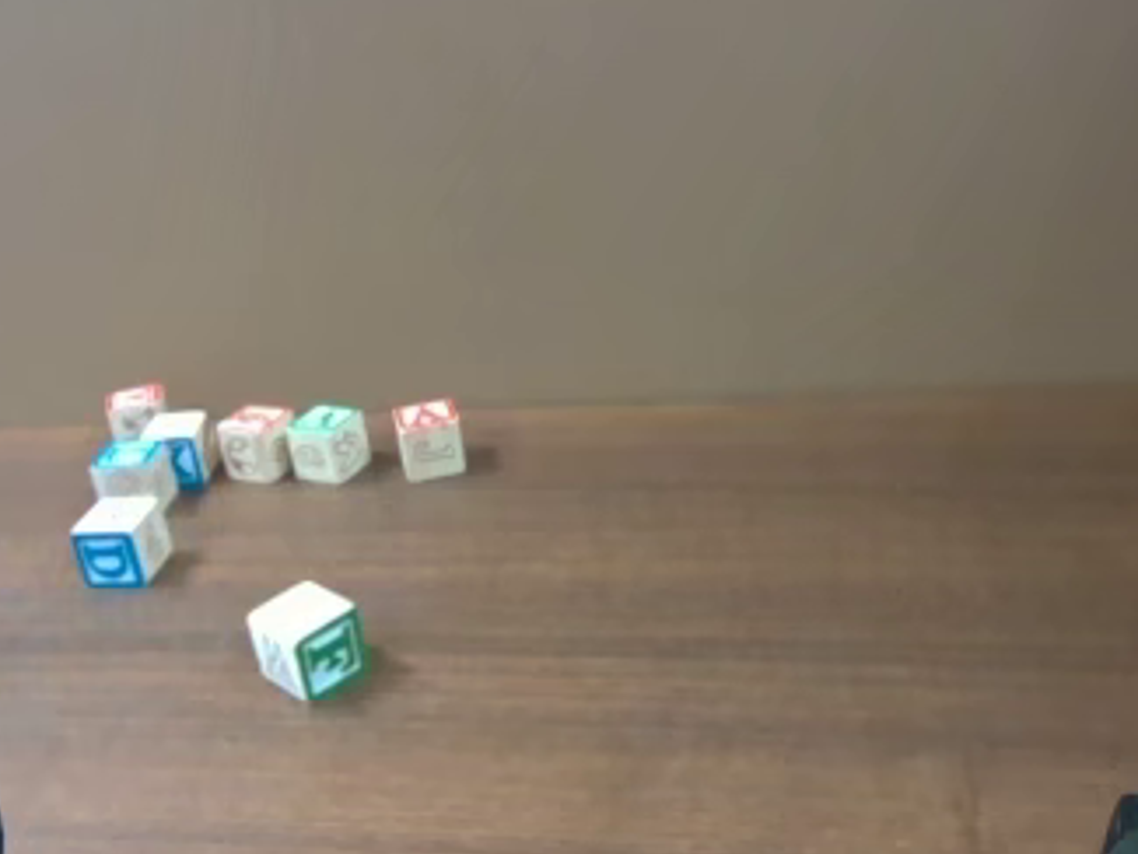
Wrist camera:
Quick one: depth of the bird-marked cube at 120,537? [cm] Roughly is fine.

Roughly 50 centimetres.

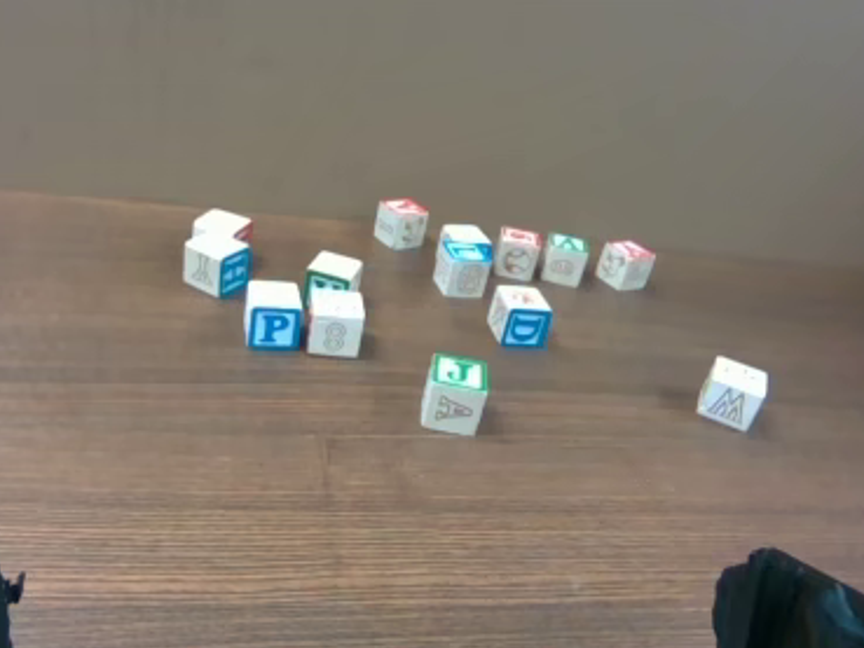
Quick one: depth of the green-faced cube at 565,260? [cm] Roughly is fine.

Roughly 59 centimetres.

